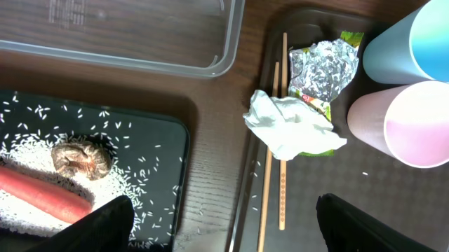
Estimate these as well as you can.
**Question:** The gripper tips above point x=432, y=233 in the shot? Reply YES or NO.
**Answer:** YES.

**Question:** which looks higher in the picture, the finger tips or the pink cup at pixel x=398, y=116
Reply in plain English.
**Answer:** The pink cup at pixel x=398, y=116 is higher in the picture.

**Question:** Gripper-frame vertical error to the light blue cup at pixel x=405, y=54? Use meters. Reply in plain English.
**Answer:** In the gripper's frame, the vertical correction needed to align with the light blue cup at pixel x=405, y=54 is 0.042 m up.

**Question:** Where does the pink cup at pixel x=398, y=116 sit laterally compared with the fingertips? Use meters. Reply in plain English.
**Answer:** Centering the tool tip on the pink cup at pixel x=398, y=116 calls for a sideways translation of 0.182 m to the right.

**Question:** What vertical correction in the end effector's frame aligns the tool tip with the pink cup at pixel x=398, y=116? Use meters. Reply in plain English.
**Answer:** In the end effector's frame, the vertical correction needed to align with the pink cup at pixel x=398, y=116 is 0.024 m down.

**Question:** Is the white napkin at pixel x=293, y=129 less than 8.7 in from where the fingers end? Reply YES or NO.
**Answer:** YES

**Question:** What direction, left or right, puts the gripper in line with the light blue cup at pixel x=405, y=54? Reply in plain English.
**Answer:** The light blue cup at pixel x=405, y=54 is positioned to the gripper's right.

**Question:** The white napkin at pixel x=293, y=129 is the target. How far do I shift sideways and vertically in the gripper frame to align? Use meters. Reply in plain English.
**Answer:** The sideways and vertical offset from the gripper's axis to the white napkin at pixel x=293, y=129 is 0.073 m to the right and 0.039 m down.

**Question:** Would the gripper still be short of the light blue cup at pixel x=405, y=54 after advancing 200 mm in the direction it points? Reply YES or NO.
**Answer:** NO

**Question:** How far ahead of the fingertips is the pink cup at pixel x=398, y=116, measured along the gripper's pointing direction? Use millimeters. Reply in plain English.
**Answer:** To be level with the pink cup at pixel x=398, y=116, the gripper must still advance 149 mm.

